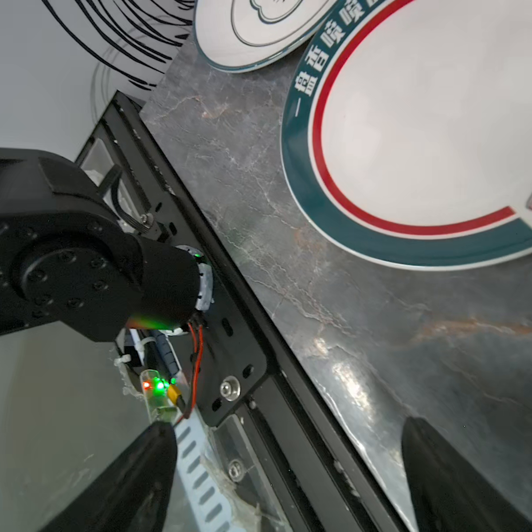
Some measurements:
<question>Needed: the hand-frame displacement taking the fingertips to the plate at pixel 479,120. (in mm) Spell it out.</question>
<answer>one hundred six millimetres right, eighty-one millimetres up, one hundred twenty-two millimetres forward</answer>
